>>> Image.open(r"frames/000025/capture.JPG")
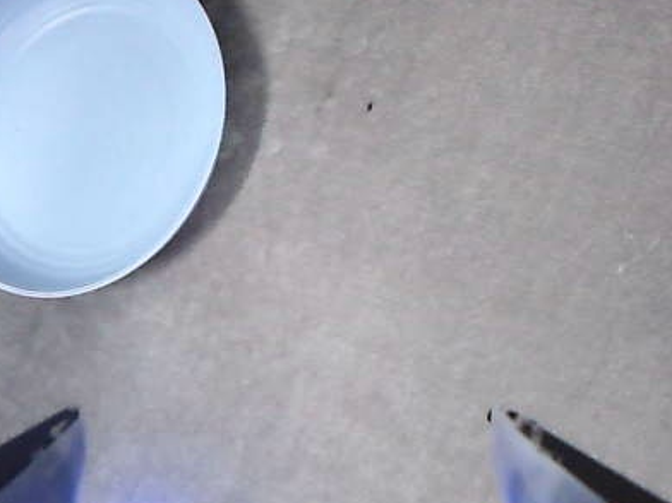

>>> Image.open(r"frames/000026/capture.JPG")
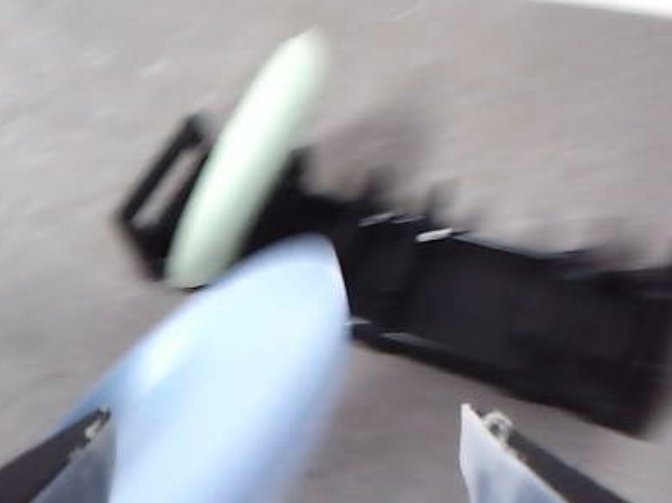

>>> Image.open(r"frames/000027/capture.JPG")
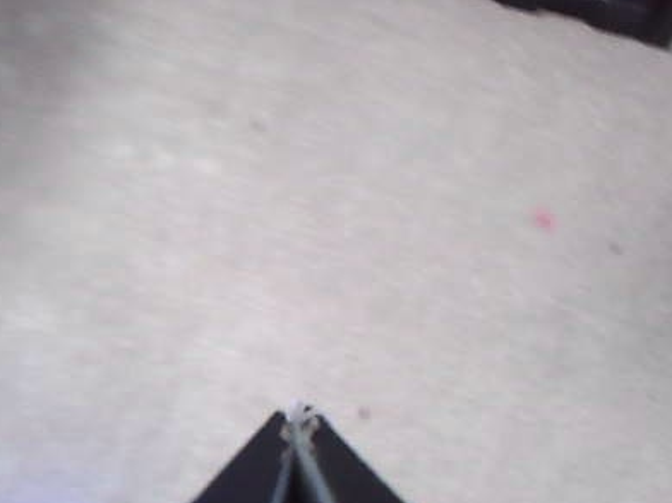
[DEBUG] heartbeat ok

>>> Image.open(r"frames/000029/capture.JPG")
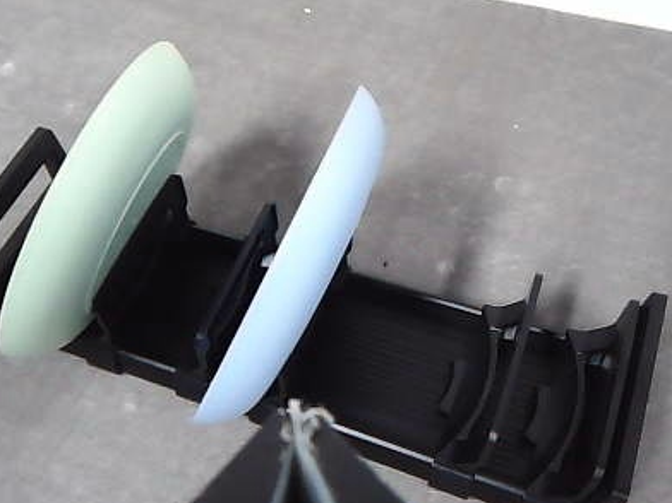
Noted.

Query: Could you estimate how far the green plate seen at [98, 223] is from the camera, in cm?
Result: 36.9
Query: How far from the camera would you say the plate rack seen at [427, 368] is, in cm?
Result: 47.3
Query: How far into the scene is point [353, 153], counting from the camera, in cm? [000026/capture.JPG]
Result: 69.0
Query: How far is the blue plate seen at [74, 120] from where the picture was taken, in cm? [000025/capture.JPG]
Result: 45.0
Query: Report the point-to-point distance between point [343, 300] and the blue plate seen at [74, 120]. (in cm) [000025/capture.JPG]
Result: 19.7
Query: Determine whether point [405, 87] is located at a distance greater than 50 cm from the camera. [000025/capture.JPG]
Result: Nope
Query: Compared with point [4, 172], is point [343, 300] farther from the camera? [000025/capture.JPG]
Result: Nope
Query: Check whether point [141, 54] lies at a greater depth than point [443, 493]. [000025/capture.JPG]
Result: Yep
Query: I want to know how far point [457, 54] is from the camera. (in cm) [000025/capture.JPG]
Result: 39.1
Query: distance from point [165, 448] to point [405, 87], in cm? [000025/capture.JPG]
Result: 22.6
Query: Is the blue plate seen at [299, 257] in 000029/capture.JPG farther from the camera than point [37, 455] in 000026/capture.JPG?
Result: Yep
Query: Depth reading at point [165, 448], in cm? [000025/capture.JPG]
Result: 40.2
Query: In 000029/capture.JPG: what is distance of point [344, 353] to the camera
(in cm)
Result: 48.1
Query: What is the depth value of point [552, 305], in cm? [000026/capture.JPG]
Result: 54.9
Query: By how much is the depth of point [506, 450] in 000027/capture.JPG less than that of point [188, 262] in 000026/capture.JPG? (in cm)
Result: 12.4
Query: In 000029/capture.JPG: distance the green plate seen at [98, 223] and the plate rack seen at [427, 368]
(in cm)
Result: 21.7
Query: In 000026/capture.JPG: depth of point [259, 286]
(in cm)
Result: 43.7
